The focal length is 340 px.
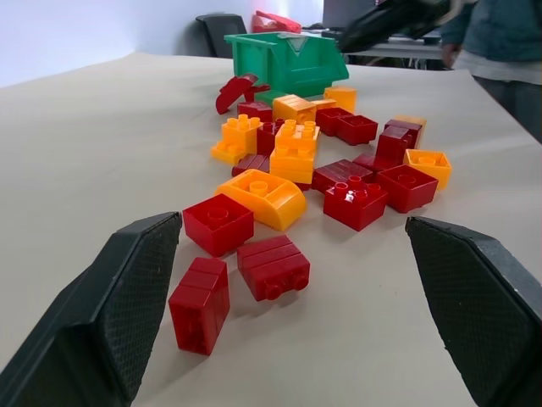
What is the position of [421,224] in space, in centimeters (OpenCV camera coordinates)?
(4.2, 0.5, 9.4)

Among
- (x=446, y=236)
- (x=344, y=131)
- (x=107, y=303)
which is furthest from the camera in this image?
(x=344, y=131)

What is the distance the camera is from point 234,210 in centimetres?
20.7

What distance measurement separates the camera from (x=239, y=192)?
22.6 cm

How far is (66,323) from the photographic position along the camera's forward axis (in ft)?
0.180

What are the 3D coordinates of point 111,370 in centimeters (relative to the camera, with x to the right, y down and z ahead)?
(-2.9, 3.1, 6.1)

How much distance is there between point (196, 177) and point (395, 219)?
16.3 cm

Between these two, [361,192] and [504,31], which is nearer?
[361,192]

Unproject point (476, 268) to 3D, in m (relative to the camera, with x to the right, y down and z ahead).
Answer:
(0.043, 0.013, 0.070)

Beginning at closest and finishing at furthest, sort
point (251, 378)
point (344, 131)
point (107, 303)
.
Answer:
point (107, 303), point (251, 378), point (344, 131)

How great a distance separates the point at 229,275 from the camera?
18.6cm

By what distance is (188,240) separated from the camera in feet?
0.692

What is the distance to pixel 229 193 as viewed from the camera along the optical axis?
23.2 cm

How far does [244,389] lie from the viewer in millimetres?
132

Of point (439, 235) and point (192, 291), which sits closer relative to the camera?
point (439, 235)

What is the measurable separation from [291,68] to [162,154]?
279 millimetres

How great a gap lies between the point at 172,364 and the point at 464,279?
120mm

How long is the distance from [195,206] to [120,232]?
0.129 metres

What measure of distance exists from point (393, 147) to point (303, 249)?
135 mm

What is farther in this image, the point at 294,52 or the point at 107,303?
the point at 294,52

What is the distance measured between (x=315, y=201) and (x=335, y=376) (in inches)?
5.50

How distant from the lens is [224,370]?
139mm

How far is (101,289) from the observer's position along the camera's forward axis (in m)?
0.060
